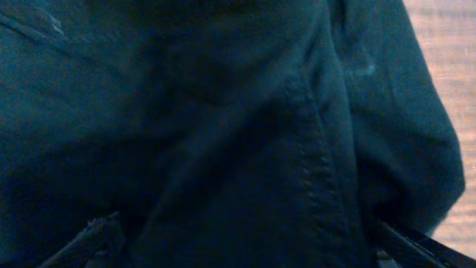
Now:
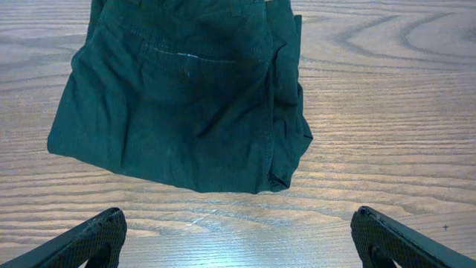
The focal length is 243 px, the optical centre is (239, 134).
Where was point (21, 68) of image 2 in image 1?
out of view
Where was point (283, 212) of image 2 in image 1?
out of view
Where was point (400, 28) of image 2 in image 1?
out of view
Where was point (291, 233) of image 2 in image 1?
out of view
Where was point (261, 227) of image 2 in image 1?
out of view
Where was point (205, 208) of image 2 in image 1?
out of view
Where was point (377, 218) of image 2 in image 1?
on the gripper
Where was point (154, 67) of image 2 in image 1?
out of view
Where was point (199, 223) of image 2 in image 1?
out of view
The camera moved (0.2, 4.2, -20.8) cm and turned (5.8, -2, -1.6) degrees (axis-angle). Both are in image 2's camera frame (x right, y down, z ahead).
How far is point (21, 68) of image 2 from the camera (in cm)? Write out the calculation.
Match in image 1: out of view, so can't triangulate
Estimated depth ≈ 33.6 cm
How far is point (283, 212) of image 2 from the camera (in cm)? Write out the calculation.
Match in image 1: out of view, so can't triangulate
Estimated depth ≈ 29.8 cm
